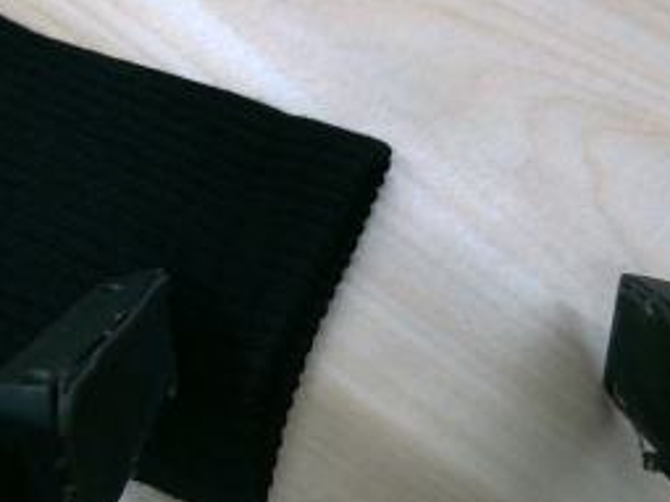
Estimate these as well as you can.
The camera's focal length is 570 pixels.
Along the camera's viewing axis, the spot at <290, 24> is five inches out.
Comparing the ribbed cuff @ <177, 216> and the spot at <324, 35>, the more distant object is the spot at <324, 35>.
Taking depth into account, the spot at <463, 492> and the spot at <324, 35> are four inches apart.
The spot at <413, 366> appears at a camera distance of four inches.
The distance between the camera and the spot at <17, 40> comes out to five inches.
